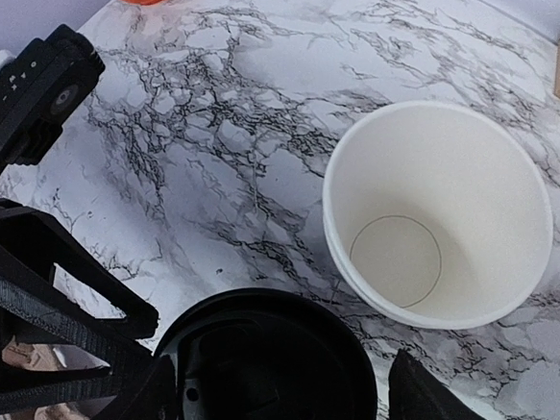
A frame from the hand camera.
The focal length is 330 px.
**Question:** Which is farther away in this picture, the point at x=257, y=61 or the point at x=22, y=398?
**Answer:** The point at x=257, y=61.

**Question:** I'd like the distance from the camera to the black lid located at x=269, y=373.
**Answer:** About 0.103 metres.

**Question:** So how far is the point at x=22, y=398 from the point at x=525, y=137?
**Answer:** About 0.374 metres.

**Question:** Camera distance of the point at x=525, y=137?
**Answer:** About 0.238 metres.

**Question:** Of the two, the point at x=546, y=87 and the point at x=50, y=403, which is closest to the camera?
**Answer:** The point at x=50, y=403.

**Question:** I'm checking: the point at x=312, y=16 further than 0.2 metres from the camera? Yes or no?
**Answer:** Yes.

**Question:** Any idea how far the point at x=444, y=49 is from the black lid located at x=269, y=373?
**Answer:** About 0.332 metres.

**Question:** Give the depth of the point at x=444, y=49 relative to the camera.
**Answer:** About 0.283 metres.

